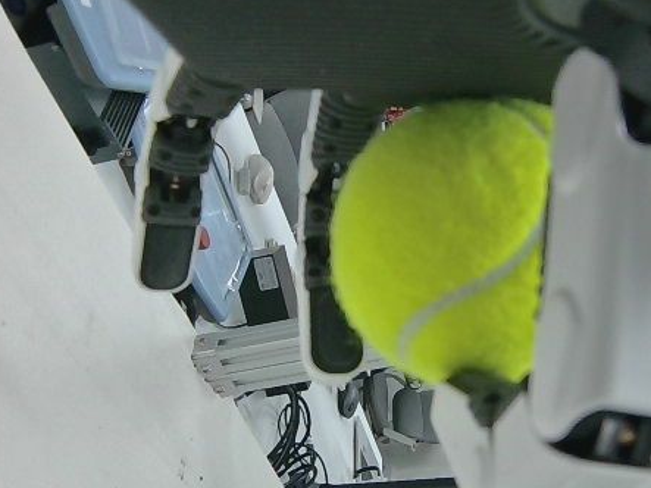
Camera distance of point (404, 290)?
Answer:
11.4 cm
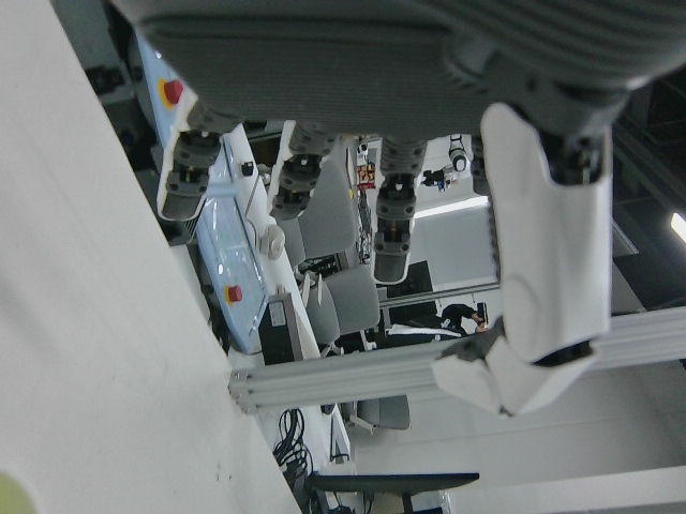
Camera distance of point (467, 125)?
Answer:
9.4 cm
